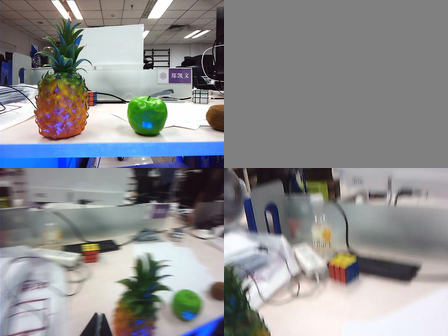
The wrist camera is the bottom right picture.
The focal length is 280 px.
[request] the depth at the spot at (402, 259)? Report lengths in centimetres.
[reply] 84.6 cm
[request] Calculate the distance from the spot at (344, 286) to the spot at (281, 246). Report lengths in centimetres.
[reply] 24.3 cm
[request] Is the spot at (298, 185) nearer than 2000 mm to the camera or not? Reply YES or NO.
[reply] YES
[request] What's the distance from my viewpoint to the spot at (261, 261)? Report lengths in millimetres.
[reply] 802 mm
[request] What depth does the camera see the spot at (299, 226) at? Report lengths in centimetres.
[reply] 103.0 cm
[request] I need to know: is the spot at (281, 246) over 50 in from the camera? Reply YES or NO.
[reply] NO
